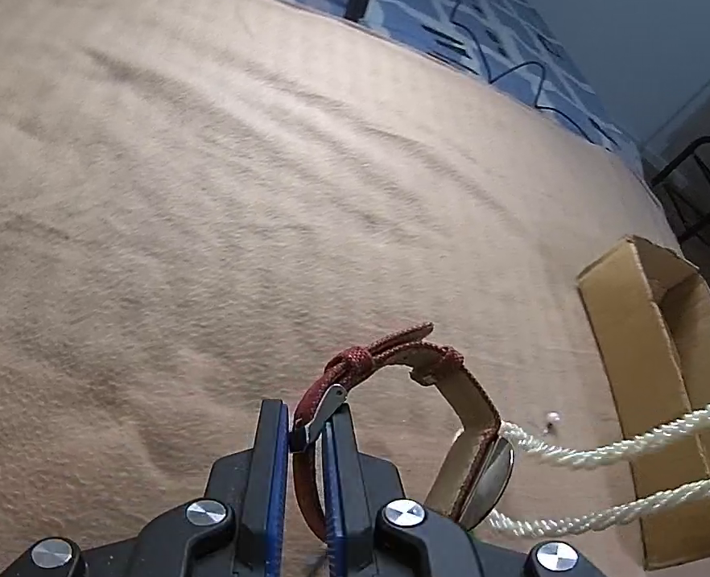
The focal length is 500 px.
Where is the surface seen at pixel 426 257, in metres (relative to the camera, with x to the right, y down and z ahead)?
(0.046, -0.019, 0.317)

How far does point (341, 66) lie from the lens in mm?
394

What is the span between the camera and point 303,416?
116mm

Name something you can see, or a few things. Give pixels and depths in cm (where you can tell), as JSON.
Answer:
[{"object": "watch", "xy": [473, 467], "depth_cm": 12.9}, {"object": "necklace", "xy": [622, 451]}, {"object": "tan blanket", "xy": [59, 234], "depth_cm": 20.2}]

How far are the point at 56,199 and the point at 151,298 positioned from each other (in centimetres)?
7.3

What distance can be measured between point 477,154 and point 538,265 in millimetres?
114

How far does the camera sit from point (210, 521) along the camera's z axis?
0.074 meters

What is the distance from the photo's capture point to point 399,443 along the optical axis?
0.776 feet

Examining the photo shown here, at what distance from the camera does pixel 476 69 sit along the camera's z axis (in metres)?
0.586

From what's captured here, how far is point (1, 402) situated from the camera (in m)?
0.155

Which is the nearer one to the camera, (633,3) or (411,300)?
(411,300)

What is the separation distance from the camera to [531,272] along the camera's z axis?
14.62 inches

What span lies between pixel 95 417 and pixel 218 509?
125mm

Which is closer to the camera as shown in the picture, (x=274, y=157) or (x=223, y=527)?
(x=223, y=527)

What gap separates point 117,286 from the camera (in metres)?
0.206

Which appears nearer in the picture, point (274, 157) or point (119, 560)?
point (119, 560)

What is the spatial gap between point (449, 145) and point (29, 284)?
1.106 ft

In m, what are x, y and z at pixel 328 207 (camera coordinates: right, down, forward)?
(-0.015, -0.049, 0.297)
